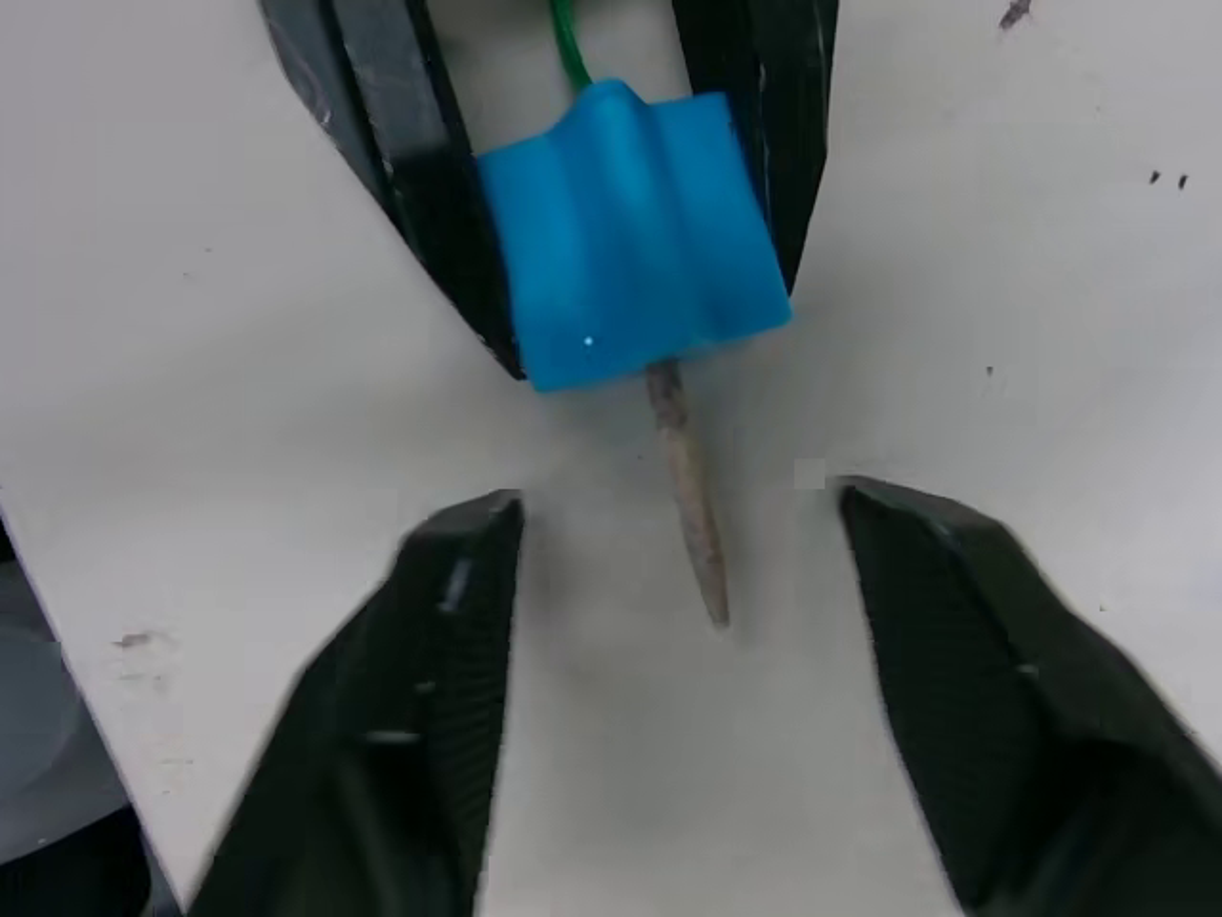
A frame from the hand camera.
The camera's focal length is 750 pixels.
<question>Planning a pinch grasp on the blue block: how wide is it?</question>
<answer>3.0 cm</answer>
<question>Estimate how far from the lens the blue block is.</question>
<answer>8.3 cm</answer>
